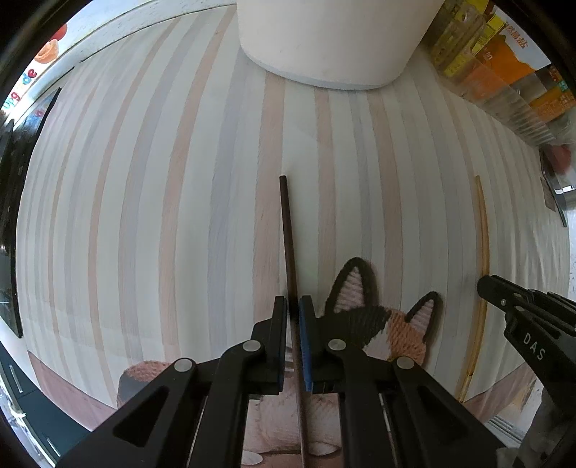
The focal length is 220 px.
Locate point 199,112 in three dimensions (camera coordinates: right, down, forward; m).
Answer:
(-0.078, -0.116, 0.164)

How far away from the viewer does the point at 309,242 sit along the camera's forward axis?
0.520ft

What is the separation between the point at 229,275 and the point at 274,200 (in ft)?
0.206

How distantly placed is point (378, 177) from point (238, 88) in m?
0.149

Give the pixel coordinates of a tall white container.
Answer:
[331, 40]

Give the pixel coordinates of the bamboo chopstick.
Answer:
[482, 259]

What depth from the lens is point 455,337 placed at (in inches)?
6.18

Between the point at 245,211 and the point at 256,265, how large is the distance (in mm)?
39

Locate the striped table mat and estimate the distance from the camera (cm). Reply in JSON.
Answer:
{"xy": [162, 198], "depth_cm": 15.7}

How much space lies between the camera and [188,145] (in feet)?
0.527

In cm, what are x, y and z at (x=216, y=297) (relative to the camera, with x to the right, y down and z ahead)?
(-5.2, 4.0, 15.3)

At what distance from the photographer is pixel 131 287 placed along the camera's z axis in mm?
150

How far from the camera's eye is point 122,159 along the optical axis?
0.158m

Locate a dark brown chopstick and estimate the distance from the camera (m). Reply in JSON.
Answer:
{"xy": [288, 234], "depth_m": 0.156}

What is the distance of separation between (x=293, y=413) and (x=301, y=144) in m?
0.221

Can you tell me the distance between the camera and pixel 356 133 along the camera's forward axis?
0.167m

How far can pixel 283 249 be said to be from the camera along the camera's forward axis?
0.157 metres

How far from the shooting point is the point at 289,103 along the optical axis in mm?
167
